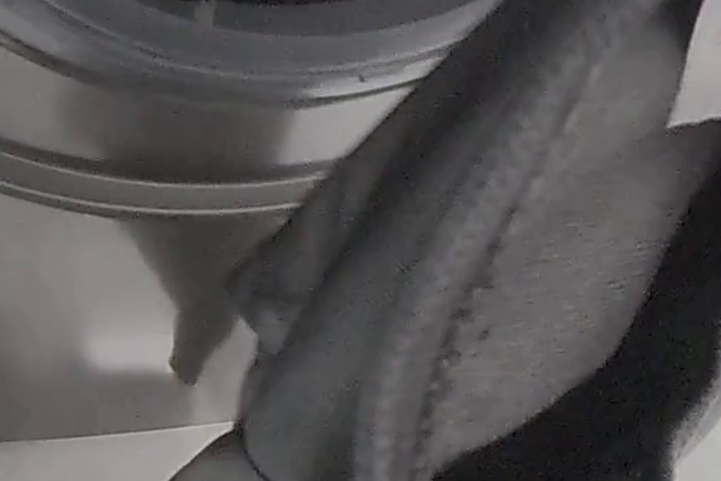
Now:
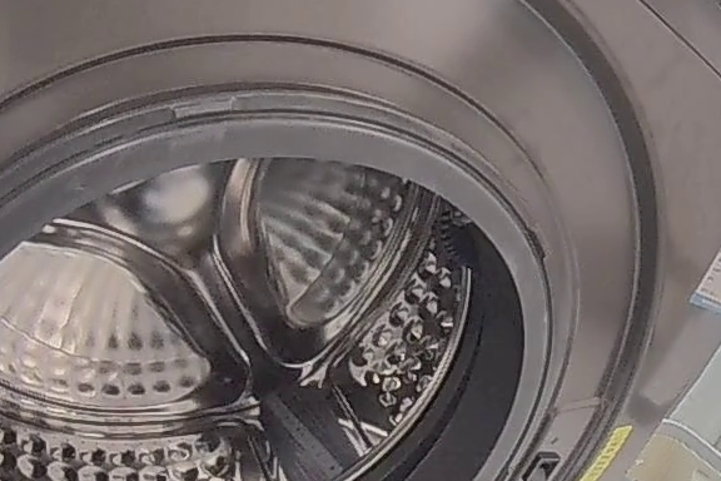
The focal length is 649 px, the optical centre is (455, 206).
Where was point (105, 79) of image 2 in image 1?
out of view
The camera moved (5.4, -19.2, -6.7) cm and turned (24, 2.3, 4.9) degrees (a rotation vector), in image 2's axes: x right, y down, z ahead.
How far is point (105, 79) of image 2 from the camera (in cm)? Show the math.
Match in image 1: out of view, so can't triangulate
Depth by eye ≈ 18.1 cm
